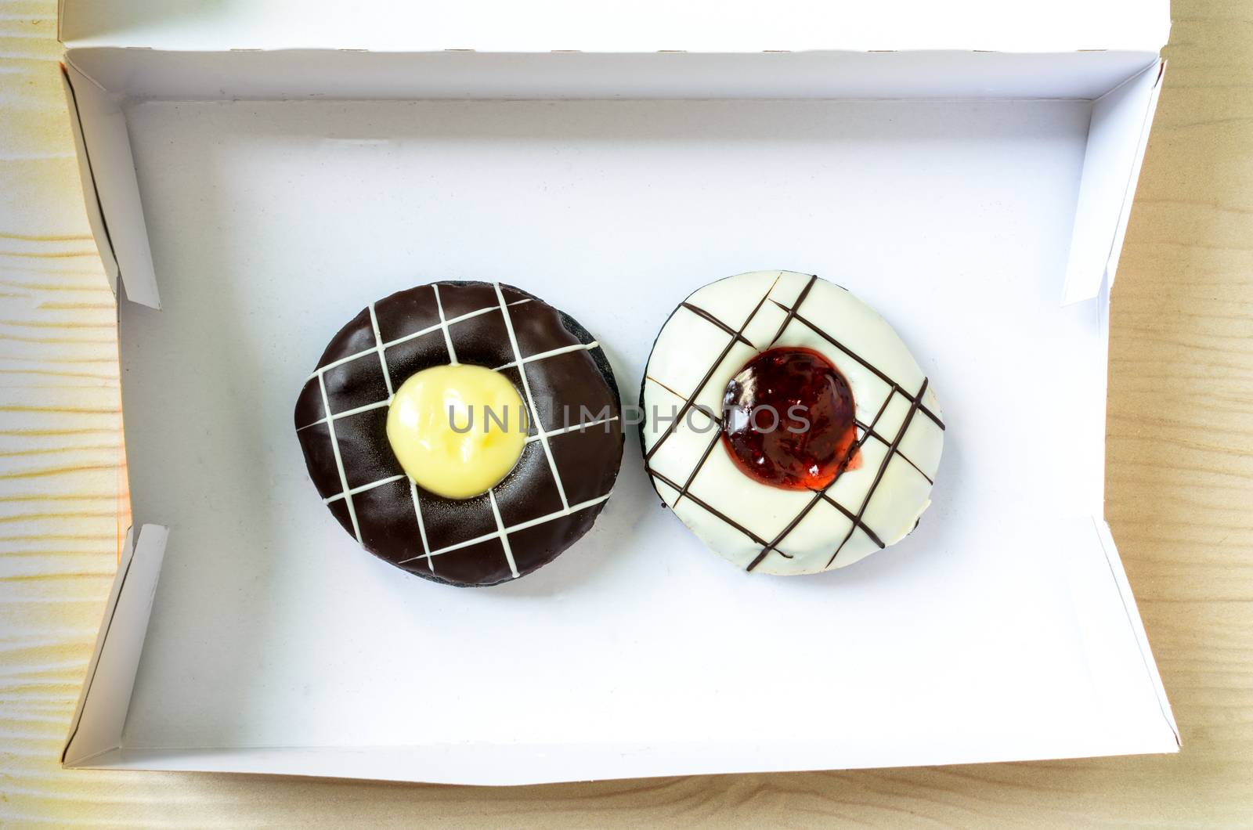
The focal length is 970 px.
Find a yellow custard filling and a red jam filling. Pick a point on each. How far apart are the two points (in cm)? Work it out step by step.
Yellow custard filling: at (457, 429), depth ≈ 24.2 cm
Red jam filling: at (789, 419), depth ≈ 24.9 cm
Offset across the image ≈ 8.4 cm
Depth offset = 24.9 - 24.2 = 0.7 cm
Distance = sqrt(offset across the image^2 + depth offset^2) = sqrt(8.4^2 + 0.7^2) = 8.4 cm
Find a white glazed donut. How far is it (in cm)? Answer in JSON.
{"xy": [753, 502], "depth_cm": 24.8}
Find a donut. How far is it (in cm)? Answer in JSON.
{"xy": [460, 456], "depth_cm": 24.2}
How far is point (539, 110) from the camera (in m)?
0.26
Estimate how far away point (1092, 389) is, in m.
0.27
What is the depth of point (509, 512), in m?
0.24
